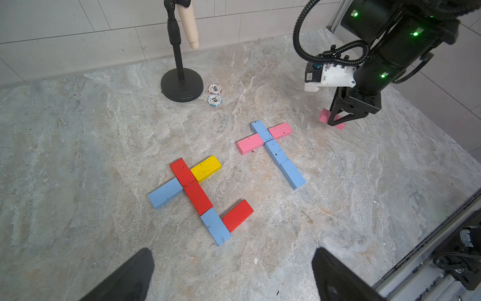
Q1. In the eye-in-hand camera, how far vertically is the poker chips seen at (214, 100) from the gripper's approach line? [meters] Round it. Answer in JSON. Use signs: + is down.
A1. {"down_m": -0.01}

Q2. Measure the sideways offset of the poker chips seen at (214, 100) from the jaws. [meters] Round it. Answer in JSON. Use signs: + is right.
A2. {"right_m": -0.05}

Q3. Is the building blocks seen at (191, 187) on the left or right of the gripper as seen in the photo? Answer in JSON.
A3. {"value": "left"}

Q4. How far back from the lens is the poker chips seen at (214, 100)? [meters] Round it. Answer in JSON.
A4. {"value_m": 0.46}

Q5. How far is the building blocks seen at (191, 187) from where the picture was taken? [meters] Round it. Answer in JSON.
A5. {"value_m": 0.33}

